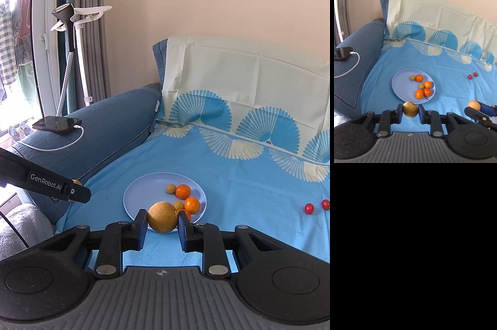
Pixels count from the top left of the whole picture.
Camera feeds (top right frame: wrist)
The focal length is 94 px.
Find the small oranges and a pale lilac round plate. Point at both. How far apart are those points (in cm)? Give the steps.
Small oranges: pixel (419, 78), depth ≈ 42.7 cm
Pale lilac round plate: pixel (401, 87), depth ≈ 39.9 cm
Gap in the image plane ≈ 9.3 cm
Depth gap = 42.7 - 39.9 = 2.8 cm
Total distance = √(gap in the image plane² + depth gap²) = √(9.3² + 2.8²) = 9.7 cm
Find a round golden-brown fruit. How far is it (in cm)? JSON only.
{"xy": [410, 109], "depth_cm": 12.9}
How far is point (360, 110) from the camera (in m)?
0.295
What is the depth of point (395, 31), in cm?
59.1
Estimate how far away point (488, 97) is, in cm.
43.8
